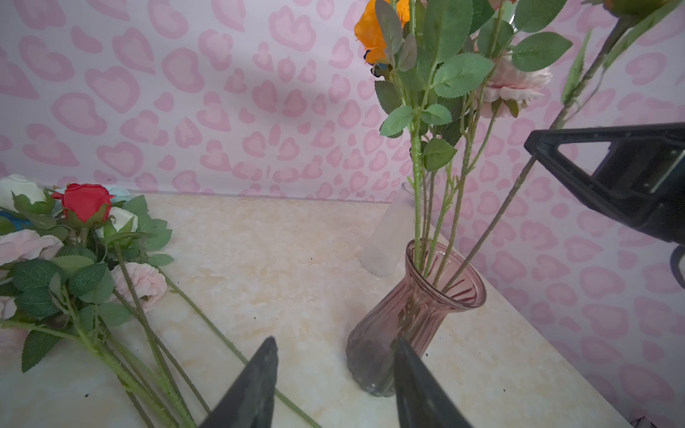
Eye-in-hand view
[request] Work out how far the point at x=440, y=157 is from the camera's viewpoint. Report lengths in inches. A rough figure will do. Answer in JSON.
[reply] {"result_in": 10}
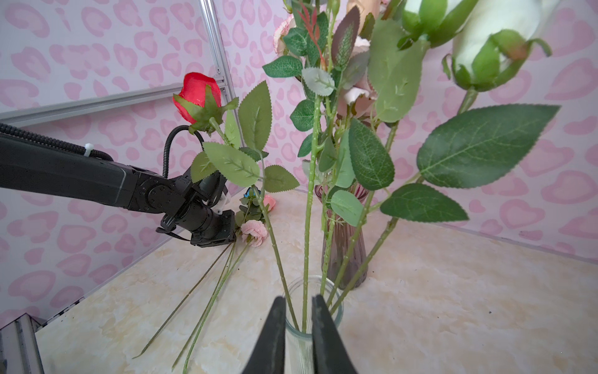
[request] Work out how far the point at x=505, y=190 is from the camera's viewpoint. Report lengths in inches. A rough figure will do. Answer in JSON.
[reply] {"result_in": 19}
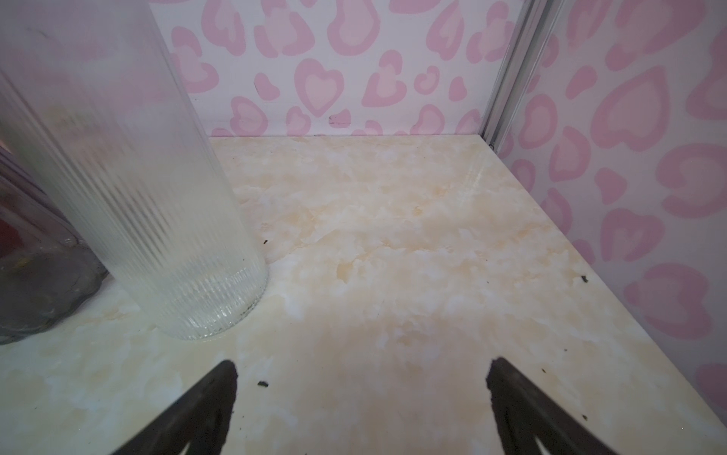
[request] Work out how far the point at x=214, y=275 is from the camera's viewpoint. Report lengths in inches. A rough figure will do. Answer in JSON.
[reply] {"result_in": 6}
